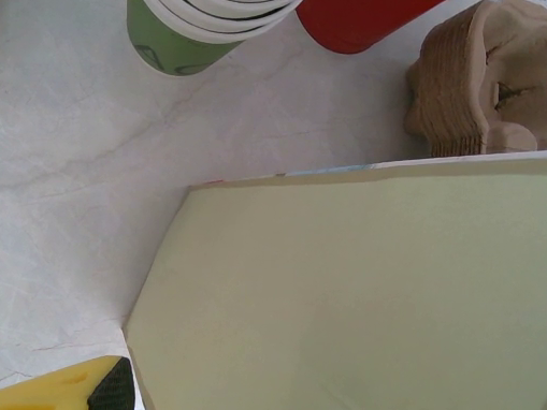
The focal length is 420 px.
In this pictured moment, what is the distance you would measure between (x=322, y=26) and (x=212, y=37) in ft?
0.513

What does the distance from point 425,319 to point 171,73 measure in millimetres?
252

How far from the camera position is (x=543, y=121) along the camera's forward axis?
1.110ft

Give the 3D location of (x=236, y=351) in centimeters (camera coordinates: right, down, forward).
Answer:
(-1.1, 4.2, 11.9)

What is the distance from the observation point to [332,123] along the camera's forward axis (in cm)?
35.0

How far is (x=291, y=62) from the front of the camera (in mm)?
335

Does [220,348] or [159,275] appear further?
[159,275]

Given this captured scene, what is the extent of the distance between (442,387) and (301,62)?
30.8cm

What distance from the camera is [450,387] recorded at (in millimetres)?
62

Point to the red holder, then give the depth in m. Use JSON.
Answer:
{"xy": [362, 8], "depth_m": 0.291}

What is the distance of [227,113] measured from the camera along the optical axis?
31.1 centimetres

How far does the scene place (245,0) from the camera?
165mm

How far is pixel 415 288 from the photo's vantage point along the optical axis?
0.252 ft

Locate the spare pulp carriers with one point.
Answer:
(487, 77)

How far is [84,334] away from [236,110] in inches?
7.47

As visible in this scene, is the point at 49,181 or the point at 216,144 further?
the point at 216,144

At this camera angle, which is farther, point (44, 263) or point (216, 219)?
point (44, 263)

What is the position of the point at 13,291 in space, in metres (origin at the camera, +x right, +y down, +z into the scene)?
(-0.162, 0.054, 0.248)

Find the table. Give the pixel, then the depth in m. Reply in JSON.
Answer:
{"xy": [29, 174], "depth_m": 0.253}

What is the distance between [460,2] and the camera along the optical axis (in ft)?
1.345
